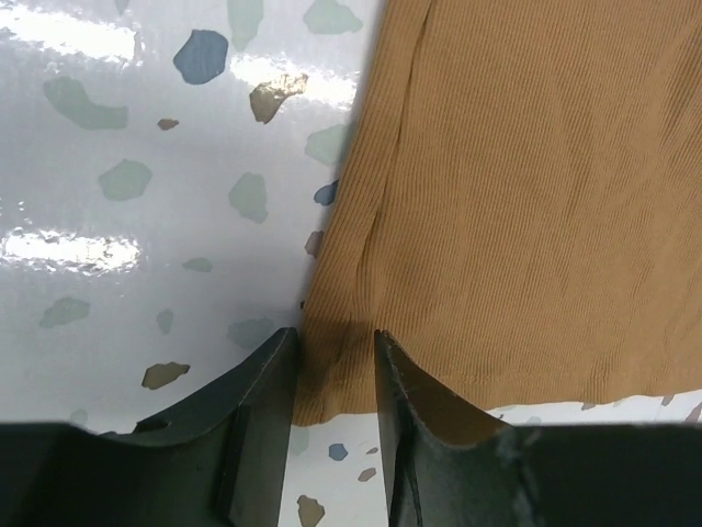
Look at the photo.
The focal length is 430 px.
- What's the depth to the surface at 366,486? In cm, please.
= 18.6
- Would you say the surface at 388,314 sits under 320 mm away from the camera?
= Yes
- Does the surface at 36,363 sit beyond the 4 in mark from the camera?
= Yes
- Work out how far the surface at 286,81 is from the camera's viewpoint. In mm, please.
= 125
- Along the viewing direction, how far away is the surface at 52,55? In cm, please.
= 10.6
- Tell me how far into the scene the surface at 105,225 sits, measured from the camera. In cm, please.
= 12.2
